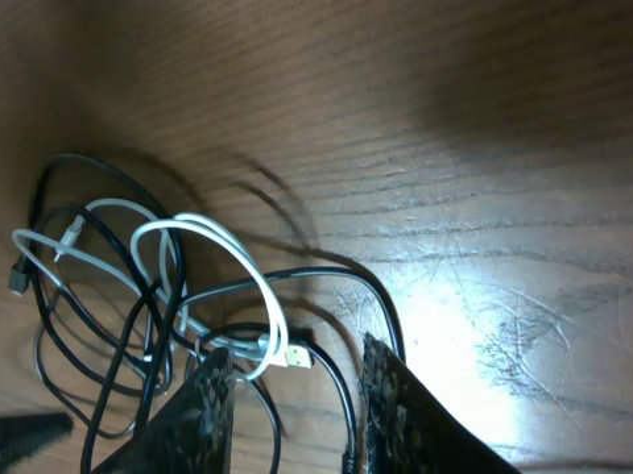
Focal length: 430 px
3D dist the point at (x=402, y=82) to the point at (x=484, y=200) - 4.8 cm
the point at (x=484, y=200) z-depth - 14.4 cm
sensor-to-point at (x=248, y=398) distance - 21.6 cm
